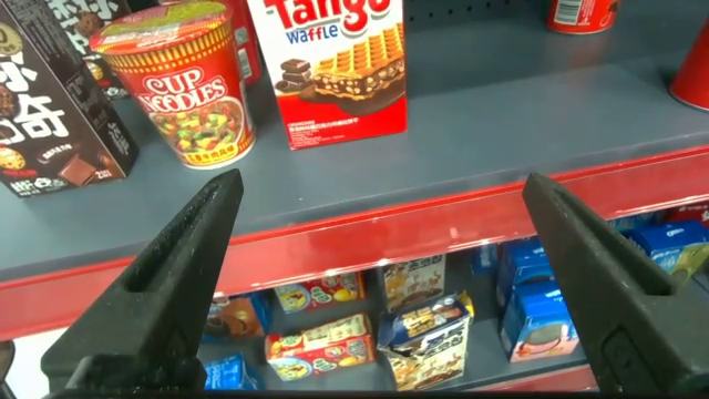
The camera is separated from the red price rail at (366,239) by 25 centimeters.
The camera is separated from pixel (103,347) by 7 centimeters.
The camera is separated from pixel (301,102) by 26 centimeters.
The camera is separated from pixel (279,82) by 25 centimeters.
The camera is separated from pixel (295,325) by 62 centimeters.
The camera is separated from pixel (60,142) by 26 centimeters.
